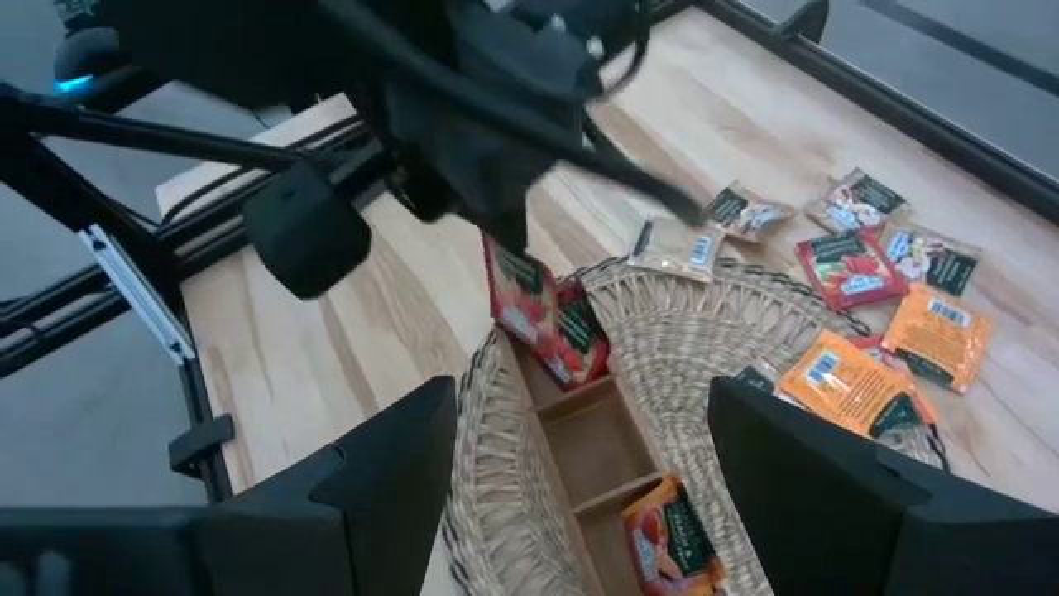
### Tell me how wide the red strawberry sachet at column 851, row 272 is.
6.7 cm.

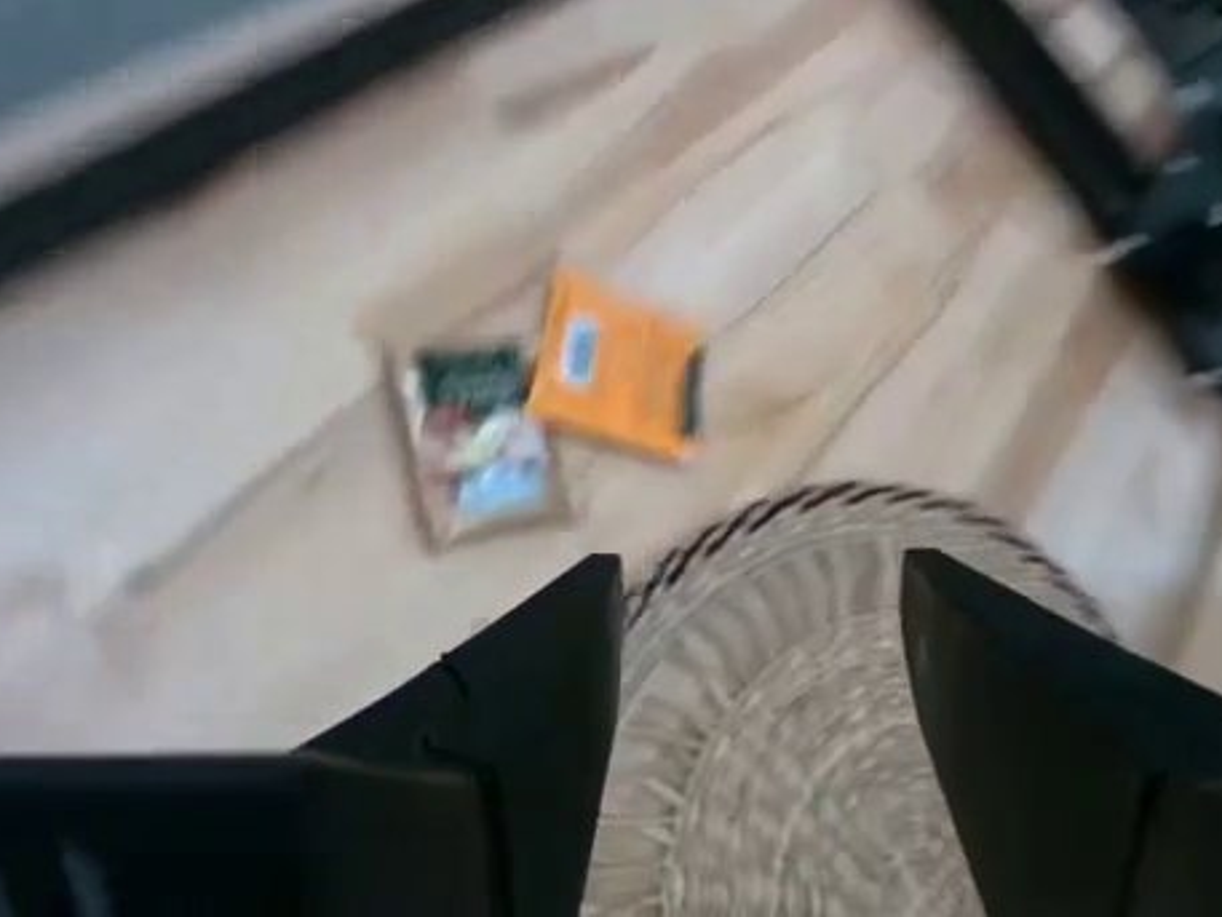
### Tell me how wide the small orange tea sachet at column 616, row 386 is.
7.1 cm.

